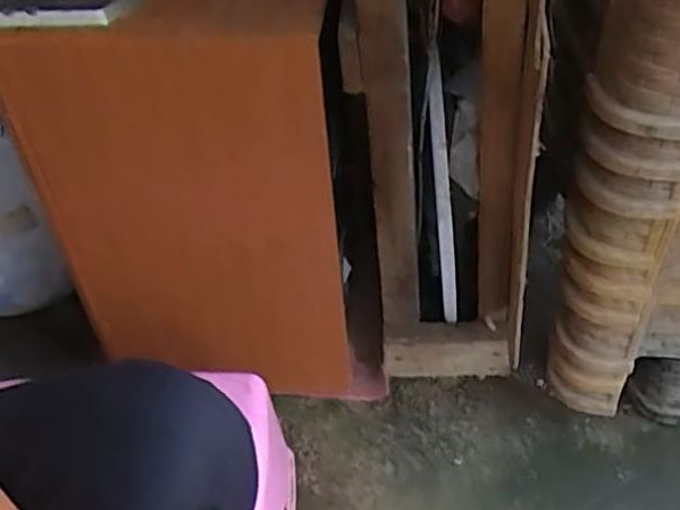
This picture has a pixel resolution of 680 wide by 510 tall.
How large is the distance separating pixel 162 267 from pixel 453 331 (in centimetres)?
30.5

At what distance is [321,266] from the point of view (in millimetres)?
651

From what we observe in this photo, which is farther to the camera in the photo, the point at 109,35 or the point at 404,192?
the point at 404,192

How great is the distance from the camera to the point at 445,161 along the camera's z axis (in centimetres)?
63.9

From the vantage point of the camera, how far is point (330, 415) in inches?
30.57

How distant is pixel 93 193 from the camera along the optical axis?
2.117ft

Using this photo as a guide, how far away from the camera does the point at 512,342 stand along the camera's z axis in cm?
65.1

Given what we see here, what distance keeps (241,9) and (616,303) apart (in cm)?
38.7

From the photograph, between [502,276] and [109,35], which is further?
[502,276]

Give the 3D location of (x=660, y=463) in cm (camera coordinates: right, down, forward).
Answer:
(30.8, 20.1, 70.8)

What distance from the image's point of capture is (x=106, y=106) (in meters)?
0.584

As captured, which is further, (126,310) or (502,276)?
(502,276)

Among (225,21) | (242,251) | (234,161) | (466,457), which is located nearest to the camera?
(225,21)

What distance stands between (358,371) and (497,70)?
13.72 inches

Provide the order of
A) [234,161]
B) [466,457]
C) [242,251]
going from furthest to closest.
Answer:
1. [466,457]
2. [242,251]
3. [234,161]

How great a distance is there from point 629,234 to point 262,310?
329 mm

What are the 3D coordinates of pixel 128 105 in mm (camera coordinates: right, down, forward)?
(-164, -116, 574)

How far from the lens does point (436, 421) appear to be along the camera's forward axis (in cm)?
76.3

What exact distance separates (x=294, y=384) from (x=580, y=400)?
284mm

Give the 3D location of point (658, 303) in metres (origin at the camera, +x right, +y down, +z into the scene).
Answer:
(0.272, 0.042, 0.621)

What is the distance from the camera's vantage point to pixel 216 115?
0.552 m

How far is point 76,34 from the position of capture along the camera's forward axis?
54.5 centimetres

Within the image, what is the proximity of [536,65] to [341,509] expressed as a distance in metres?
0.446
